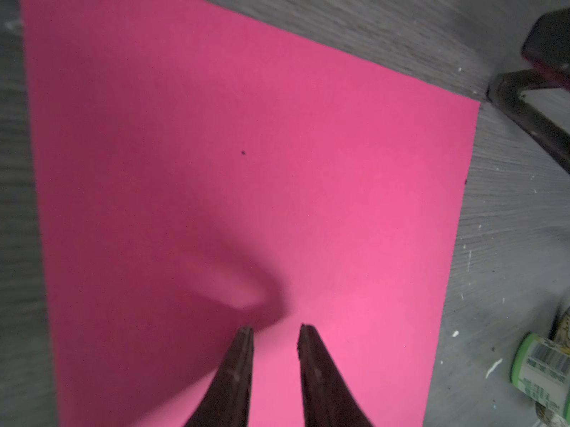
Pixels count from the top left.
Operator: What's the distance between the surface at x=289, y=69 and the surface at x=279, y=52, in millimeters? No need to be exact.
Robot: 6
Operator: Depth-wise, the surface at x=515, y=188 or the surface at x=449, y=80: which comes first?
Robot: surface at x=449, y=80
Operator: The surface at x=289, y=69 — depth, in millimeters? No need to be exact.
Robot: 83
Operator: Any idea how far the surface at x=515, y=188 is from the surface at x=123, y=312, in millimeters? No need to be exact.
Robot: 275
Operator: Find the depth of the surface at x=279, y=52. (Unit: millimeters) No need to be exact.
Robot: 81
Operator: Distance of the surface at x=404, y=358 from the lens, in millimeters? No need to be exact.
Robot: 157
